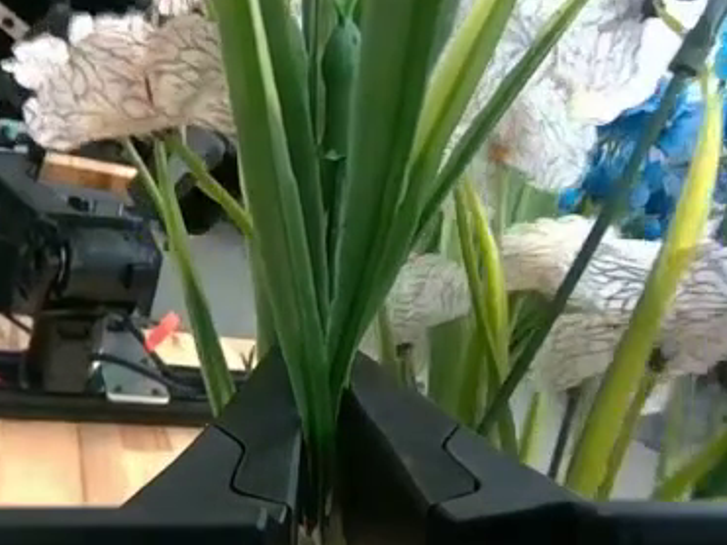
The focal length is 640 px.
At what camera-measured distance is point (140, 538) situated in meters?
0.032

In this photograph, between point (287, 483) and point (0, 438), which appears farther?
point (0, 438)

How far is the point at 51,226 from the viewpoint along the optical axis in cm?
40.9

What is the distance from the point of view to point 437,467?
67 mm

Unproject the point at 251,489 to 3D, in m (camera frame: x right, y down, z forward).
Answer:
(-0.011, 0.021, 0.059)

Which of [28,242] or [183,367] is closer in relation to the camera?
[28,242]

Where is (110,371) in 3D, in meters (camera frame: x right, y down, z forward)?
(-0.201, 0.079, 0.483)

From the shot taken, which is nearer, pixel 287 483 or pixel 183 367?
pixel 287 483

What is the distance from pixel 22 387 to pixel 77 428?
0.052 metres

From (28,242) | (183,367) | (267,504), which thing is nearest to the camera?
(267,504)

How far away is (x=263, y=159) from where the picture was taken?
0.082 m

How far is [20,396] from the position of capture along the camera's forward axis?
0.438m

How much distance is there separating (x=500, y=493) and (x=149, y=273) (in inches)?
17.01

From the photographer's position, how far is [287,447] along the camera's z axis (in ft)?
0.225

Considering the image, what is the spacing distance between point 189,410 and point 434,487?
1.561 feet

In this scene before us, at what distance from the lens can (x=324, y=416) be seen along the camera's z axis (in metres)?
0.091

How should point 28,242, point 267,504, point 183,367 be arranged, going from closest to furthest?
point 267,504, point 28,242, point 183,367

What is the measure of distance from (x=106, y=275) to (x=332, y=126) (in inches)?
15.00

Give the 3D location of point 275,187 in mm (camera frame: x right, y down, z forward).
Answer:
(-12, -11, 83)

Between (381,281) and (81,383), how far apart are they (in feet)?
1.431

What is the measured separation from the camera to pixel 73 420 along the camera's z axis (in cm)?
46.1

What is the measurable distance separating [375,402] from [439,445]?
13 mm

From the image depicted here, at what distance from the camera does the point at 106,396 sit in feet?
1.542
